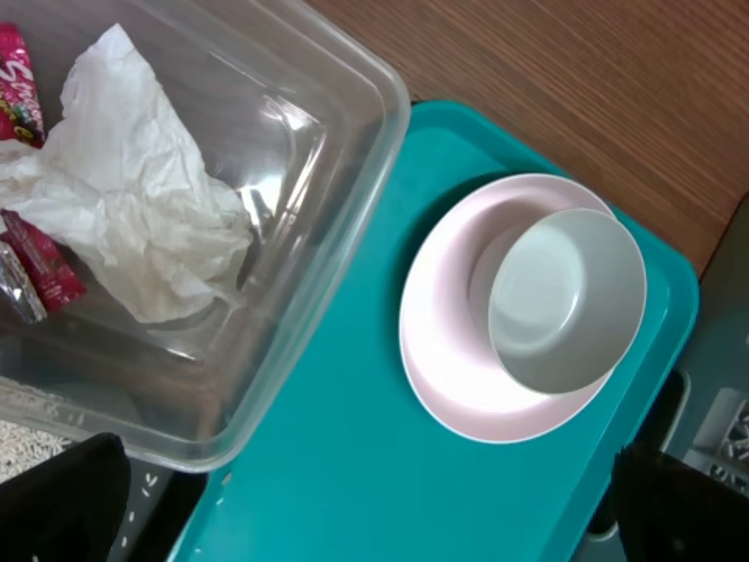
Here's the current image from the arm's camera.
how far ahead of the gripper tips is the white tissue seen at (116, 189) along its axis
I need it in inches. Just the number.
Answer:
6.5
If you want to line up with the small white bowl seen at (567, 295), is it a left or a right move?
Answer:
right
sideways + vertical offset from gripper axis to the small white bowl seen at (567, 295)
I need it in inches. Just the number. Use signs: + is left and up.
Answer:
-5.6, -3.9
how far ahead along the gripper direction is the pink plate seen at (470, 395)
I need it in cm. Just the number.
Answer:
21.6
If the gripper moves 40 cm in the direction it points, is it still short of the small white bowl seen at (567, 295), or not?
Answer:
No
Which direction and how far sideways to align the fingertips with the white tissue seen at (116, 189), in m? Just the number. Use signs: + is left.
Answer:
0.122
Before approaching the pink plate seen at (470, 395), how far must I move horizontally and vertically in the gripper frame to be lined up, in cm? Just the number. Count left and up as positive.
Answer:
-6.9, -15.7
